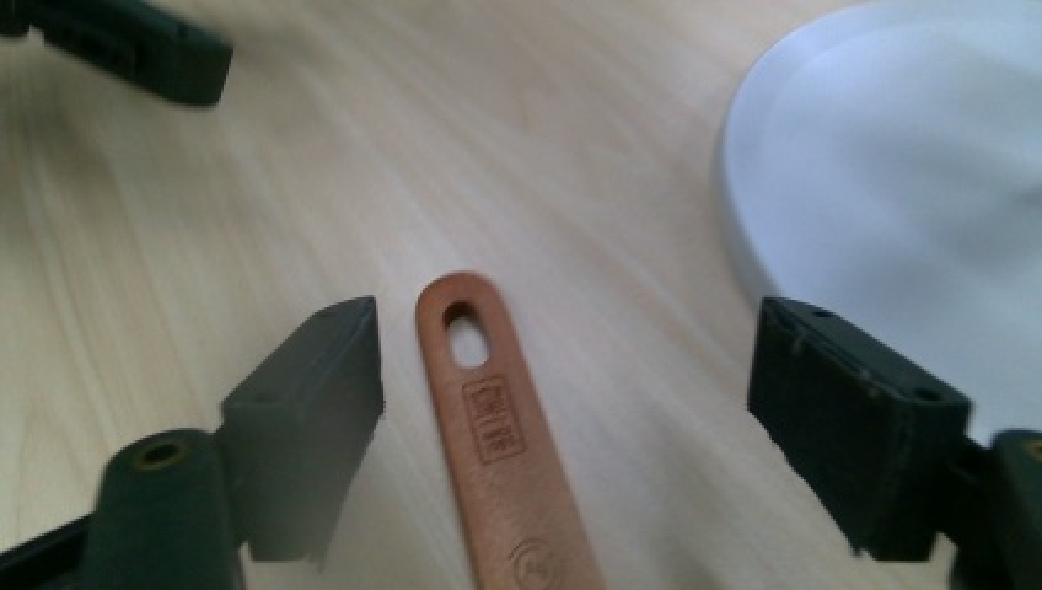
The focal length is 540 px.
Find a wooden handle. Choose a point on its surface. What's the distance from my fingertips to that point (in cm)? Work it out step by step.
Where the fingertips would meet: at (562, 324), depth ≈ 11.2 cm
Wooden handle: at (522, 524), depth ≈ 11.4 cm
Ahead = object depth − fingertip depth = 11.4 − 11.2 = 0.2 cm
Right of the fingertips ≈ -0.8 cm
Down from the fingertips ≈ 4.3 cm
Total distance = √(ahead² + right² + down²) = √(0.2² + (-0.8)² + 4.3²) = 4.4 cm
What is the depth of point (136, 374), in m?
0.14
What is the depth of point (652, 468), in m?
0.13
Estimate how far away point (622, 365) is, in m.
0.14
